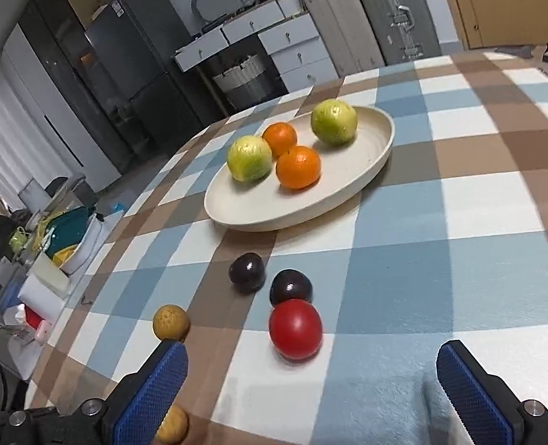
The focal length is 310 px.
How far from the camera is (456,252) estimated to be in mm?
158

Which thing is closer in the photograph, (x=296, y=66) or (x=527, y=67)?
(x=527, y=67)

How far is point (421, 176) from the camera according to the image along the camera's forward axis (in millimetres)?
223

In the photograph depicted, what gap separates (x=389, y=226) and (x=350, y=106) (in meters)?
0.150

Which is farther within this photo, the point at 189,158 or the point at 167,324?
the point at 189,158

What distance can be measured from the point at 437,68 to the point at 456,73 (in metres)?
0.050

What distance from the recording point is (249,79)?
1.877 metres

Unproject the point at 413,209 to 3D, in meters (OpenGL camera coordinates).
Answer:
(0.098, 0.011, -0.201)

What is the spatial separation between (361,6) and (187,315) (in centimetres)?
178.2

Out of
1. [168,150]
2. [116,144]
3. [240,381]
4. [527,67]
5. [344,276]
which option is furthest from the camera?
[116,144]

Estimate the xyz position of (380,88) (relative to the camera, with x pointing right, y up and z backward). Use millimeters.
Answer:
(151, 202, -406)

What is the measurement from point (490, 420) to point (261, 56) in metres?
2.197

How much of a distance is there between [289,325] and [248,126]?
1.468 ft

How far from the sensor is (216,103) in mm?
2281

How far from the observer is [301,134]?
0.360 m

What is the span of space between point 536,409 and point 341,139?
0.280 m

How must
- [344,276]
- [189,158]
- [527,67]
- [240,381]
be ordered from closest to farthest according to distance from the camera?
[240,381] < [344,276] < [527,67] < [189,158]

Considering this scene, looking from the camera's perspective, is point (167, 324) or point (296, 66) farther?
point (296, 66)

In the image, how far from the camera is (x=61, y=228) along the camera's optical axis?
2.655 feet

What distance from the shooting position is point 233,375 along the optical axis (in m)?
0.171

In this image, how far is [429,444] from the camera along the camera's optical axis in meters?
0.093

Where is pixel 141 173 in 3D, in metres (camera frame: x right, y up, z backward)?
(-1.318, 0.507, -2.825)

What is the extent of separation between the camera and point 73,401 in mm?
226
